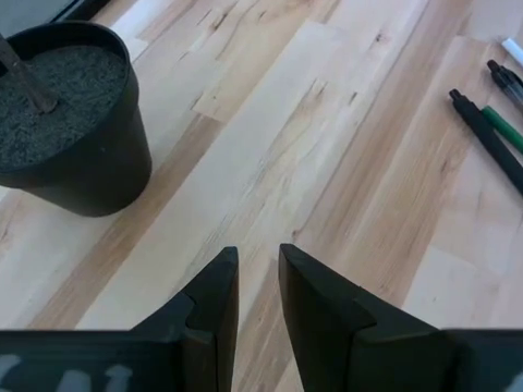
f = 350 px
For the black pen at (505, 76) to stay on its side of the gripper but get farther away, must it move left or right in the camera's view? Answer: right
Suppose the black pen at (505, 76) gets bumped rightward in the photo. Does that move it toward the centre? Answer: no
